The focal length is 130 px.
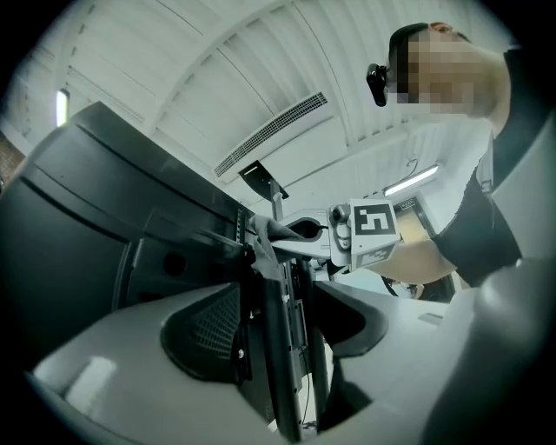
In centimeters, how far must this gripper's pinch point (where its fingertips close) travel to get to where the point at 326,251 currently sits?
9.8

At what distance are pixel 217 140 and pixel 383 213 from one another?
1.694 metres

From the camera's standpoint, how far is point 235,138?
4.348 feet

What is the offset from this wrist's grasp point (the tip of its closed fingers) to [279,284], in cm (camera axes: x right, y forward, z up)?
(-0.3, 12.3, -6.8)

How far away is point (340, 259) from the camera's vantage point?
0.553 ft

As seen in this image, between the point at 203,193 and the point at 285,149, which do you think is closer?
the point at 203,193

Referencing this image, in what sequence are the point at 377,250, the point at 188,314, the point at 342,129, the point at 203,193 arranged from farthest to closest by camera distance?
the point at 342,129 > the point at 203,193 > the point at 377,250 > the point at 188,314

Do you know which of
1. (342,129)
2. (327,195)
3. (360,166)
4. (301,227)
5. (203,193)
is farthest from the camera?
(327,195)

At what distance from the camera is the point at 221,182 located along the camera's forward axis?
155.8cm

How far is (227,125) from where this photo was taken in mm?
1184

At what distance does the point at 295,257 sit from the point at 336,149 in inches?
58.67

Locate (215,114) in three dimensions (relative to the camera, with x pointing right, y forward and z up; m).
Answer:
(-0.634, 1.057, 1.091)

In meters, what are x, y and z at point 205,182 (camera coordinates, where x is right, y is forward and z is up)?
(-0.217, 0.363, 0.117)

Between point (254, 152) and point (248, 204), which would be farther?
point (248, 204)

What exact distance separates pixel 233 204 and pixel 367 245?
40.4cm

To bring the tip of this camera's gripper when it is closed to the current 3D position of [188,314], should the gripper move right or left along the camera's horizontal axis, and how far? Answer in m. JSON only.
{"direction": "left", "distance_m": 0.045}

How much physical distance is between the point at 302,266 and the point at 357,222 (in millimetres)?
304

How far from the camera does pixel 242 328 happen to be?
0.225 metres

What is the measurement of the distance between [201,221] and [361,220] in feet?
1.044

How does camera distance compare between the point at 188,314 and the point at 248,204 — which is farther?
the point at 248,204

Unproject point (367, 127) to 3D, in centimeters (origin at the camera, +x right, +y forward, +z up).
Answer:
(117.3, 128.1, 120.3)

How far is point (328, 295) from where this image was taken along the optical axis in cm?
7.0

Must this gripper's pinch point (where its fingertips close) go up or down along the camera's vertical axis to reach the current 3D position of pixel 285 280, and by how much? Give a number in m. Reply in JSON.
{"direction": "down", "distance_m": 0.113}

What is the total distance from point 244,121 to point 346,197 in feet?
7.838

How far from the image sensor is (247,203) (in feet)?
6.638

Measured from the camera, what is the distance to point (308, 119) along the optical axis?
993 millimetres

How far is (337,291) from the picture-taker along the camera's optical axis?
69mm
